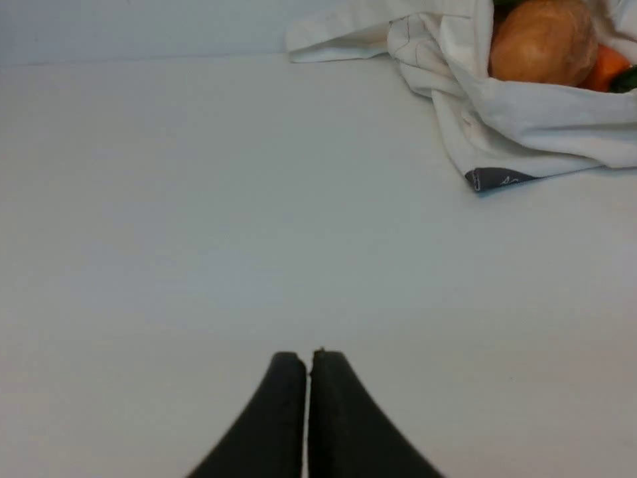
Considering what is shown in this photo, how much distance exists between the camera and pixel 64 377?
0.912 feet

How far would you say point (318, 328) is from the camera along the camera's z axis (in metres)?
0.30

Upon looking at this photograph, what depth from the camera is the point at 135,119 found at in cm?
45.8

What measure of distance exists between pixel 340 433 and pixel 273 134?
14.55 inches

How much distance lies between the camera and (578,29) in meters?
0.36

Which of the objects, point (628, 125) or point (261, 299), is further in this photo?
point (628, 125)

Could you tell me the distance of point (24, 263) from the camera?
0.34 metres

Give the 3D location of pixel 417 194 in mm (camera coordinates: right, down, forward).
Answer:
(62, -28, 377)

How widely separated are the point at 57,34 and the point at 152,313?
1.089 feet

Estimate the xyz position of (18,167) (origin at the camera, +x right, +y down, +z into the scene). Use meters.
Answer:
(-0.209, -0.050, 0.412)

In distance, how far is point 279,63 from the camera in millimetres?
525

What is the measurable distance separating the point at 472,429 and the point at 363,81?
320 mm

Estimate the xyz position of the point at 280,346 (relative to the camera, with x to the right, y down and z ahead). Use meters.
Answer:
(-0.019, 0.052, 0.289)

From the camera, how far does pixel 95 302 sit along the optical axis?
314mm

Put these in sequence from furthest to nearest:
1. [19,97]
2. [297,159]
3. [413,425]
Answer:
1. [19,97]
2. [297,159]
3. [413,425]

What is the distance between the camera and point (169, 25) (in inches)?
20.34

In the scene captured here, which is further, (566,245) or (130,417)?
(566,245)

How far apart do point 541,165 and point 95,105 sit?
337 millimetres

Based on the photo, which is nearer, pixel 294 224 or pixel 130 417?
pixel 130 417

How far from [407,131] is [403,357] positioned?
0.666 feet

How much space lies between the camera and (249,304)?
31.0 cm

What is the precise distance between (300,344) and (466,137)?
0.641 feet

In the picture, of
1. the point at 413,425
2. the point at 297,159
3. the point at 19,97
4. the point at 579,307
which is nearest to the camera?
the point at 413,425
